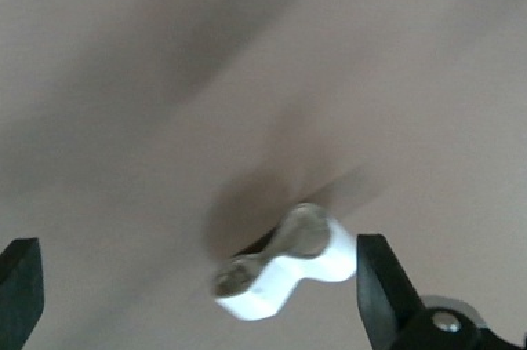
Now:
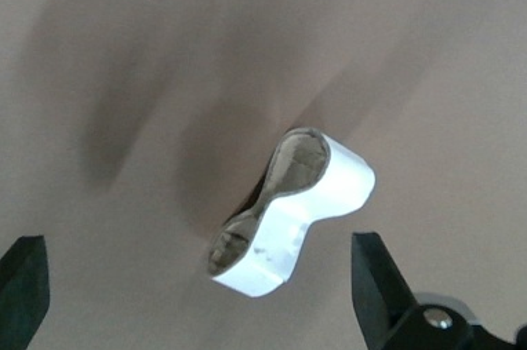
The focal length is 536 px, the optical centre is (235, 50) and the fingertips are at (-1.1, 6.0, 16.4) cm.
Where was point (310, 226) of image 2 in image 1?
[300, 281]
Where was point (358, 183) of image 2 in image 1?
[347, 261]
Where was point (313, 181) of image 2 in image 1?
[311, 255]
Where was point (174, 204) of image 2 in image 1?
[198, 233]
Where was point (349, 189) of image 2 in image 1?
[340, 264]
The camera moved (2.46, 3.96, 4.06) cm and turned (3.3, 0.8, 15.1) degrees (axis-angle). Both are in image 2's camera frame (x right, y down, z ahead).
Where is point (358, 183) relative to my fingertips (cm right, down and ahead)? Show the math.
Match in image 1: (347, 261)
Lens distortion: small
Corrected for the turn = (347, 261) rotated by (-3.3, -0.8, -15.1) degrees = (398, 260)
Disparity in y = 260 - 183 = 77 px
Pixels from centre = 260 - 50 = 210 px
Depth = (focal length * move down - pixels from centre * move ahead) / disparity = (536 * 3.96 - 210 * 4.06) / 77 = (2122.56 - 852.6) / 77 = 1269.96 / 77 = 16.5 cm
Right of the camera = (x - centre x) * depth / focal length = (358 - 235) * 16.5 / 536 = 3.8 cm
Down from the camera = (y - centre y) * depth / focal length = (183 - 50) * 16.5 / 536 = 4.1 cm
Offset = (right, down, depth) - fingertips = (3.8, 4.1, 16.5) - (-1.1, 6.0, 16.4) = (4.9, -1.9, 0.1) cm
Would the fingertips close on that exact spot? maybe
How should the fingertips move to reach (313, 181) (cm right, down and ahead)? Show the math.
Match in image 1: (311, 255)
Lens distortion: small
Corrected for the turn = (311, 255) rotated by (-3.3, -0.8, -15.1) degrees = (361, 264)
Disparity in y = 264 - 181 = 83 px
Pixels from centre = 264 - 50 = 214 px
Depth = (focal length * move down - pixels from centre * move ahead) / disparity = (536 * 3.96 - 214 * 4.06) / 83 = (2122.56 - 868.84) / 83 = 1253.72 / 83 = 15.1 cm
Right of the camera = (x - centre x) * depth / focal length = (313 - 235) * 15.1 / 536 = 2.2 cm
Down from the camera = (y - centre y) * depth / focal length = (181 - 50) * 15.1 / 536 = 3.7 cm
Offset = (right, down, depth) - fingertips = (2.2, 3.7, 15.1) - (-1.1, 6.0, 16.4) = (3.3, -2.3, -1.3) cm
Would the fingertips close on that exact spot? no
